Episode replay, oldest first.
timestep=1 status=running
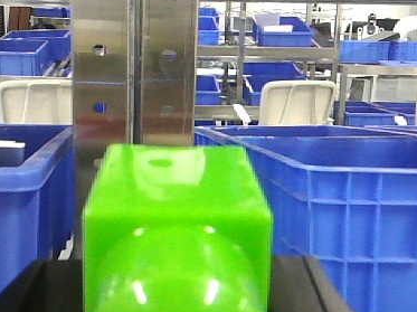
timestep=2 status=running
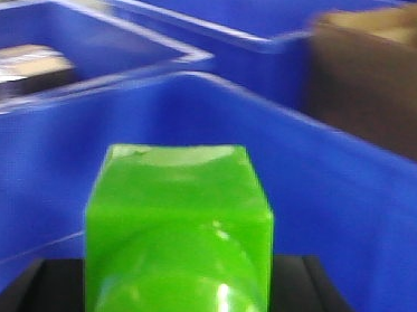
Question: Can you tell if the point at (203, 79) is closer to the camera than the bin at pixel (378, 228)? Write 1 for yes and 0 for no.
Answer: 0

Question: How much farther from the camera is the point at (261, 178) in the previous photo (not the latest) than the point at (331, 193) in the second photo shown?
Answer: 13.5 cm

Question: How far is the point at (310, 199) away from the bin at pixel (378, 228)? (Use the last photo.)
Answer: About 6.7 cm

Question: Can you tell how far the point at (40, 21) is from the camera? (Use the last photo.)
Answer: About 88.4 cm

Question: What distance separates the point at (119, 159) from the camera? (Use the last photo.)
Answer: About 10.9 cm

